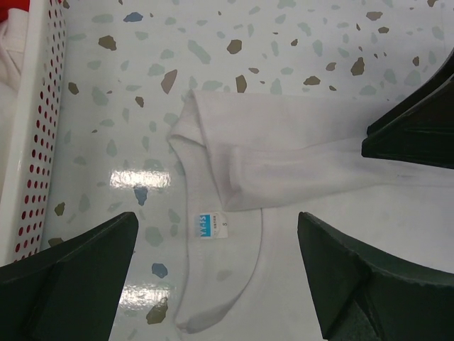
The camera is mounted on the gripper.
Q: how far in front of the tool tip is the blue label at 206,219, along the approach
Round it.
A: 6 centimeters
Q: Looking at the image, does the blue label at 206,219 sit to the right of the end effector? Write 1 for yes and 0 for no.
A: 0
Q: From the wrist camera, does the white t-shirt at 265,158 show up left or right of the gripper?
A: right
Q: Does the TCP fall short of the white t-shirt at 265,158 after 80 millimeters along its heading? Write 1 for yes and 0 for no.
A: 1
